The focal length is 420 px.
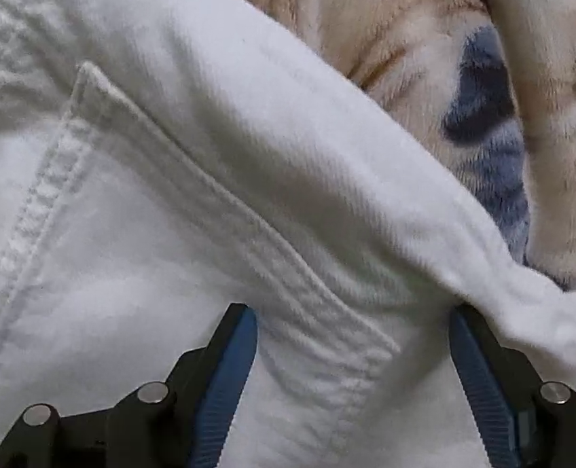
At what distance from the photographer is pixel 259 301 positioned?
0.110 meters

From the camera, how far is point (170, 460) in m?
0.064

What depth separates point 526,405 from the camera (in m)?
0.066

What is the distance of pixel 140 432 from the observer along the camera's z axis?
0.066m

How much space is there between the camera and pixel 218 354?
0.091 m
